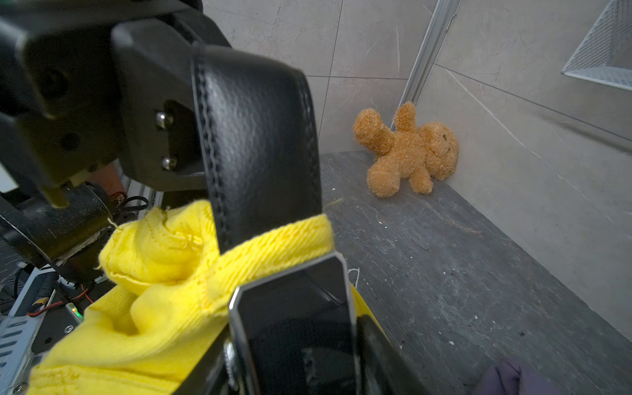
1. Distance, please: fingertips to the black stitched belt at (260, 137).
75 mm
